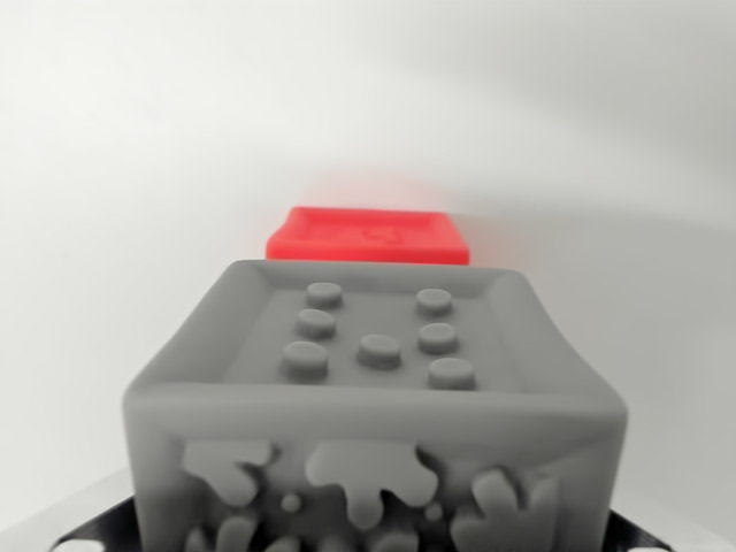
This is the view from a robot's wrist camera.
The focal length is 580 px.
How much extra depth does the spot at column 653, row 251 have over the spot at column 422, row 411? A rough figure will do. Spell it out. Answer: fourteen centimetres
Distance, the spot at column 386, row 224 to the spot at column 422, row 411? A rough figure will do. Spell it out. Answer: thirteen centimetres
Need depth of the spot at column 386, row 224 from the camera. A rough figure will do. Spell it out. Answer: nineteen centimetres
From this vantage point, how far off is the spot at column 29, row 261? A rough figure will do. Spell it out. Answer: twenty-one centimetres
what is distance of the spot at column 677, row 404 to the camera
A rough figure will do. Spell it out. Answer: twenty-two centimetres
